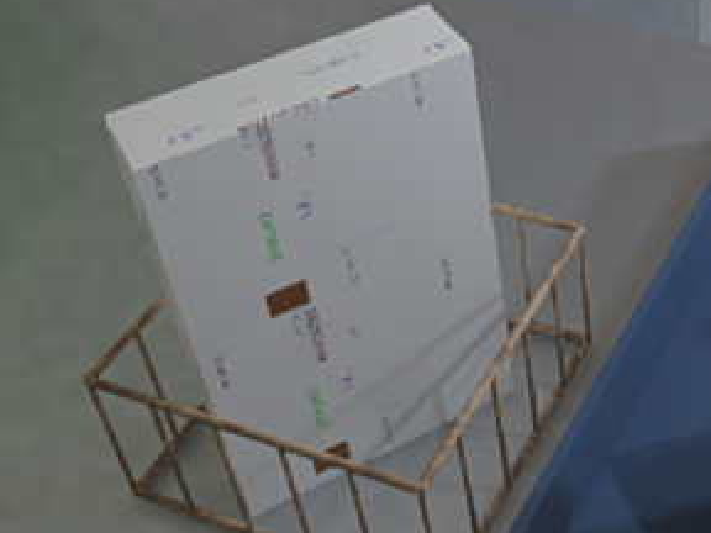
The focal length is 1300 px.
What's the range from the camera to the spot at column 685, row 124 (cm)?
112.6
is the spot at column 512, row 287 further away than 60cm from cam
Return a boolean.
True
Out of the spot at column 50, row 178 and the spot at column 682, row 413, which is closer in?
spot at column 682, row 413
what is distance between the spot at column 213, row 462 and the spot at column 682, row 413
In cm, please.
32.4
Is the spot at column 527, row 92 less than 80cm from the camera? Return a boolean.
False
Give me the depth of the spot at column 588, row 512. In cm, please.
85.1
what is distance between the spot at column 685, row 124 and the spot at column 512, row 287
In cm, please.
24.6
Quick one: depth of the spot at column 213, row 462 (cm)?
94.4
